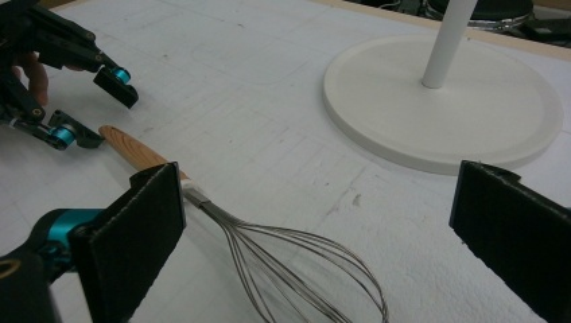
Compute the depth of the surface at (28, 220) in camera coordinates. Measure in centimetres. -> Approximately 21.0 centimetres.
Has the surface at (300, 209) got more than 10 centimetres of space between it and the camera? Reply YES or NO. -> YES
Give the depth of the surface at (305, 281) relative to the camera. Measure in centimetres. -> It's roughly 16.9 centimetres from the lens.
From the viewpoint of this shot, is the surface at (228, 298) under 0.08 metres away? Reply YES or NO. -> NO
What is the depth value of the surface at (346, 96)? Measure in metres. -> Somewhere near 0.273 metres.
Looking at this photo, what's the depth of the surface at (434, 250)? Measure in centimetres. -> Roughly 17.6 centimetres from the viewpoint.
